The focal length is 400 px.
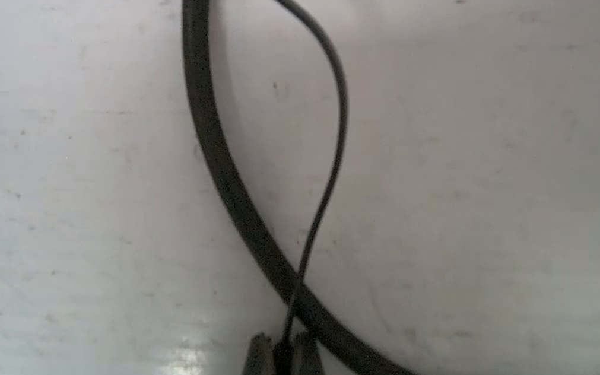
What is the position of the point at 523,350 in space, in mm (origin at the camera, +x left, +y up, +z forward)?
(-51, -34, 101)

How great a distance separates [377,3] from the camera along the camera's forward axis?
8.8 centimetres

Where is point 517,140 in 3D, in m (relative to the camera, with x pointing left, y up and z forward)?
(-0.049, 0.010, 0.093)

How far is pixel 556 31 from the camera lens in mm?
88

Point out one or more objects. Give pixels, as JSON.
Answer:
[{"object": "thick black cable", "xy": [202, 85]}, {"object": "small dark plug", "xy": [281, 352]}, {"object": "thin black wire", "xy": [343, 108]}]

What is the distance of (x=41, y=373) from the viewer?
0.355ft

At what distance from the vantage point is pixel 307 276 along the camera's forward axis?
0.100m

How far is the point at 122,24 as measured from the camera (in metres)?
0.092

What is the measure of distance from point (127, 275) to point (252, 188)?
0.125 feet

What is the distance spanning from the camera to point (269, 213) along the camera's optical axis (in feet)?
0.322

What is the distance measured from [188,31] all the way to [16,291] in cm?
7.7

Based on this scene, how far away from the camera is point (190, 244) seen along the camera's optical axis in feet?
0.329

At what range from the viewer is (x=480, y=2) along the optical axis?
8.7 cm

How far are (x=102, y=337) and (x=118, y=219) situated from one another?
0.095ft
